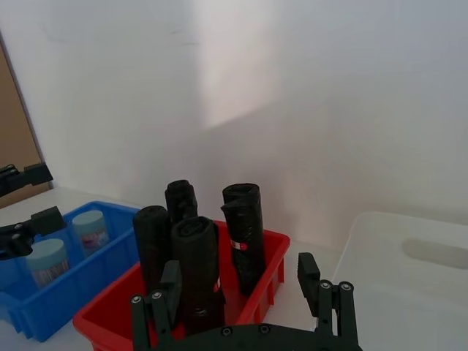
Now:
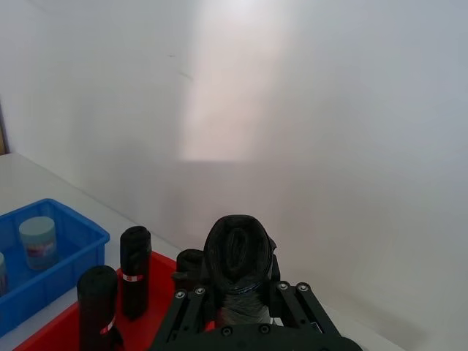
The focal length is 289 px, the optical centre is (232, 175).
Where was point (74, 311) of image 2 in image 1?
[135, 270]
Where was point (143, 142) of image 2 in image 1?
[168, 126]
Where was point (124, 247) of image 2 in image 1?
[171, 198]
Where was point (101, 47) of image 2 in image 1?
[112, 51]
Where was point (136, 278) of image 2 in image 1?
hidden
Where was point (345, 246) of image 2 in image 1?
[389, 150]
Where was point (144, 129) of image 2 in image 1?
[166, 113]
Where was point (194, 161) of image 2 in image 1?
[218, 124]
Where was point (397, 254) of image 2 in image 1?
[447, 135]
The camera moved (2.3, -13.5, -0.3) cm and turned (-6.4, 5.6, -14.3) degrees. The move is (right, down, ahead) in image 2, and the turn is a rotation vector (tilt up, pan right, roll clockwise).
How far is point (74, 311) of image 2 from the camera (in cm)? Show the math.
In image 1: (135, 270)
Lens distortion: small
Corrected for the turn = (135, 270) rotated by (6.4, -5.6, 14.3) degrees = (88, 208)
Shift in y = 208 - 311 = -103 px
Pixels from centre = 208 - 175 = 33 px
Depth = (focal length * move down - pixels from centre * move ahead) / shift = (289 * (-13.5) - 33 * (-0.3)) / (-103) = (-3901.5 - (-9.9)) / (-103) = -3891.6 / (-103) = 37.8 cm
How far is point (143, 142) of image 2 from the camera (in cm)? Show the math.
In image 1: (168, 126)
Lens distortion: small
Corrected for the turn = (168, 126) rotated by (6.4, -5.6, 14.3) degrees = (155, 72)
Shift in y = 72 - 142 = -70 px
Pixels from centre = 72 - 175 = -103 px
Depth = (focal length * move down - pixels from centre * move ahead) / shift = (289 * (-13.5) - (-103) * (-0.3)) / (-70) = (-3901.5 - 30.9) / (-70) = -3932.4 / (-70) = 56.2 cm
